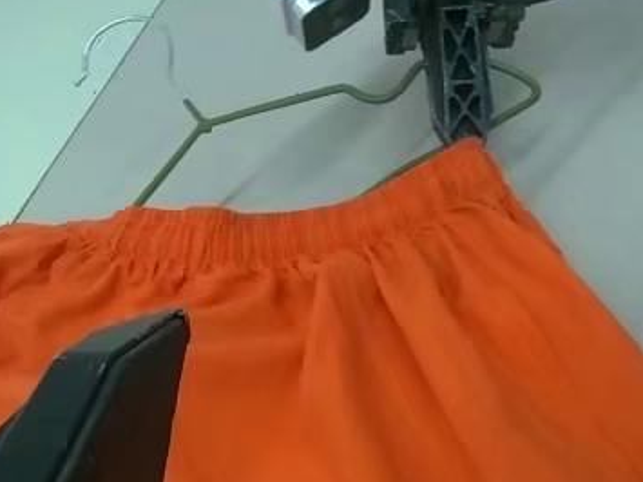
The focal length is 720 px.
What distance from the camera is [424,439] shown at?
0.813ft

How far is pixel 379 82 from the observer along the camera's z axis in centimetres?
43.7

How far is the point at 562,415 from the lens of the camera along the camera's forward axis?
240 mm

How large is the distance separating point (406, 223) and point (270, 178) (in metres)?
0.11

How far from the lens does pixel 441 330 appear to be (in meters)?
0.27

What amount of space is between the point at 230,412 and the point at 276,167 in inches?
6.75

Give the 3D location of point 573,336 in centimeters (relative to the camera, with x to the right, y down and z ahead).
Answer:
(9.3, 3.5, 25.8)

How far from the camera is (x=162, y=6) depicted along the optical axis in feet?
1.98

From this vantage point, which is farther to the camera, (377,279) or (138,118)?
(138,118)

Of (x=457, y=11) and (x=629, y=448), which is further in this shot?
(x=457, y=11)

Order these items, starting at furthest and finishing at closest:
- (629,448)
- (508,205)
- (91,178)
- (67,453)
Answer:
(91,178) > (508,205) > (629,448) > (67,453)

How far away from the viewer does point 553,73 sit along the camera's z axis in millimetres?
396

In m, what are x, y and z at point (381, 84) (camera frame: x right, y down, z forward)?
(0.036, -0.093, 0.435)

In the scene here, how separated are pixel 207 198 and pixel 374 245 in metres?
0.13

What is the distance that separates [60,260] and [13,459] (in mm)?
305

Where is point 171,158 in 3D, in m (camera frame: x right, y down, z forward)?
(-0.090, -0.050, 0.444)

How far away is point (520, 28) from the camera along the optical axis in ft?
1.43

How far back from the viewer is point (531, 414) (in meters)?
0.24

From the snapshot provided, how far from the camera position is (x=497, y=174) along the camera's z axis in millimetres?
317

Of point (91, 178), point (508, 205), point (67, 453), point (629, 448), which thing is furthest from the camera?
point (91, 178)

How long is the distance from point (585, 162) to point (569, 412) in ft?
0.48

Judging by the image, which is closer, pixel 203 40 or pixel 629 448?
pixel 629 448

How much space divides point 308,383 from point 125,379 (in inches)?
7.88
